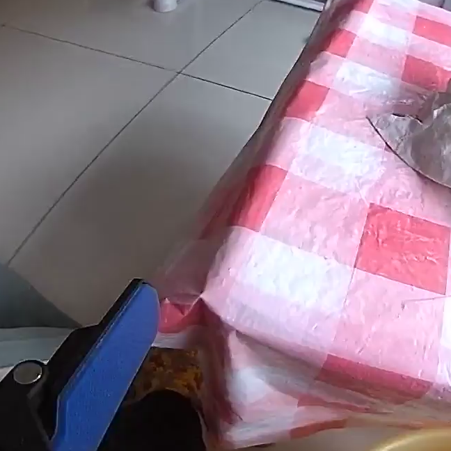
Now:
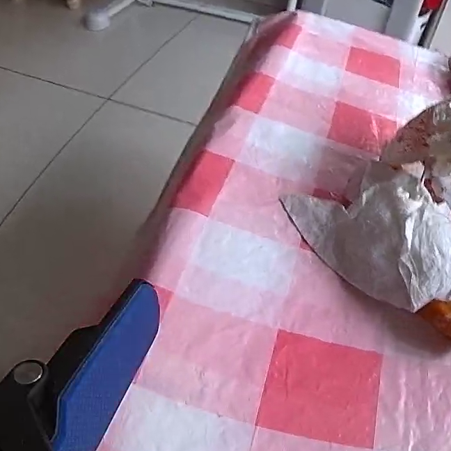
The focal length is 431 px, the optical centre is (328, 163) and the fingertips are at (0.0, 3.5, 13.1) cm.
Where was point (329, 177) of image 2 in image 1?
[405, 106]
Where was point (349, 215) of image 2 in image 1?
[424, 126]
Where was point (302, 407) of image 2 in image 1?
[390, 258]
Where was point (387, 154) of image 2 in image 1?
out of view
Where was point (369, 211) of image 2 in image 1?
[439, 122]
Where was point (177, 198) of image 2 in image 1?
[286, 110]
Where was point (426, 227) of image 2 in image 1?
out of view
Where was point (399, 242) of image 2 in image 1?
out of view
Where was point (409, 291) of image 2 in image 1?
out of view
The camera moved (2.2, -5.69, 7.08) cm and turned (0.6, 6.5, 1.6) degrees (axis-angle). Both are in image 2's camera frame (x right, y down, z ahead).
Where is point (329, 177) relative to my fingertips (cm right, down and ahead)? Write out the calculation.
Match in image 1: (405, 106)
Lens distortion: small
Without the rotation = (405, 106) rotated by (-0.6, -6.5, -1.6) degrees = (354, 110)
Shift in y = 110 - 177 = -67 px
Pixels from centre = 110 - 163 = -53 px
Depth = (focal length * move down - pixels from centre * move ahead) / shift = (431 * (-5.69) - (-53) * 7.08) / (-67) = (-2452.39 - (-375.24)) / (-67) = -2077.15 / (-67) = 31.0 cm
Right of the camera = (x - centre x) * depth / focal length = (329 - 328) * 31.0 / 431 = 0.1 cm
Down from the camera = (y - centre y) * depth / focal length = (177 - 163) * 31.0 / 431 = 1.0 cm
From the fingertips = (right, down, depth) - fingertips = (0.1, 1.0, 31.0) - (0.0, 3.5, 13.1) = (0.1, -2.5, 17.9) cm
Between the fingers? no
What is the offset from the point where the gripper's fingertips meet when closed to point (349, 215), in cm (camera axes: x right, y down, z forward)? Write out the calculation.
Match in image 1: (424, 126)
Lens distortion: small
Without the rotation = (424, 126) rotated by (-0.6, -6.5, -1.6) degrees = (373, 129)
Shift in y = 129 - 215 = -86 px
Pixels from centre = 129 - 163 = -34 px
Depth = (focal length * move down - pixels from centre * move ahead) / shift = (431 * (-5.69) - (-34) * 7.08) / (-86) = (-2452.39 - (-240.72)) / (-86) = -2211.67 / (-86) = 25.7 cm
Right of the camera = (x - centre x) * depth / focal length = (349 - 328) * 25.7 / 431 = 1.3 cm
Down from the camera = (y - centre y) * depth / focal length = (215 - 163) * 25.7 / 431 = 3.1 cm
From the fingertips = (right, down, depth) - fingertips = (1.3, 3.1, 25.7) - (0.0, 3.5, 13.1) = (1.3, -0.4, 12.6) cm
Between the fingers? no
